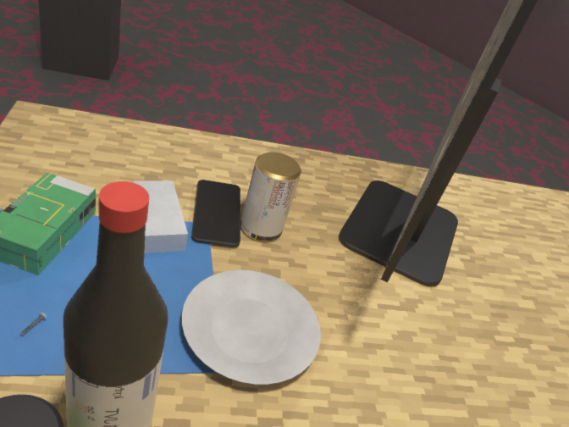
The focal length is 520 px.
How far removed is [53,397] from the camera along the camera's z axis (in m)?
0.513

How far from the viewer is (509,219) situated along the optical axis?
39.04 inches

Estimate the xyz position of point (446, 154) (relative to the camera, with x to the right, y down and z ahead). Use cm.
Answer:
(14.2, -5.1, 45.7)

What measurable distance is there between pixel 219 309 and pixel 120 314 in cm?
30.2

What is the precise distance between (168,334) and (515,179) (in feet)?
7.873

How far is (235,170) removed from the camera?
2.945 ft

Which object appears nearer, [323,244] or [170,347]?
[170,347]

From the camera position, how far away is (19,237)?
1.975ft

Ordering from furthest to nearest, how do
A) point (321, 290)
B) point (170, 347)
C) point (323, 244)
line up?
point (323, 244) > point (321, 290) > point (170, 347)

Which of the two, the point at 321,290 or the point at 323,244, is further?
the point at 323,244

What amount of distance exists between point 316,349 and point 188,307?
0.160m

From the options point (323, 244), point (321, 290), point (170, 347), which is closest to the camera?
point (170, 347)

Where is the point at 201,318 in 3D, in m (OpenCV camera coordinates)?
(-0.100, 0.127, 0.618)

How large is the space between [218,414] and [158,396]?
6.6 cm

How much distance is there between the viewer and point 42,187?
2.224 feet

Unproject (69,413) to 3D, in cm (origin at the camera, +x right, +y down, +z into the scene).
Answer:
(-18.0, 16.8, 42.7)

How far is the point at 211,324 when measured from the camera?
0.623m

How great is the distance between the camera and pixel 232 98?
255.5cm

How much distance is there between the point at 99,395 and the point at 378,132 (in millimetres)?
2407

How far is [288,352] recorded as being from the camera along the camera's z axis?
0.617 m

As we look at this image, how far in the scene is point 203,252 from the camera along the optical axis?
72.0 cm

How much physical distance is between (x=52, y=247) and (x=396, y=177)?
642mm
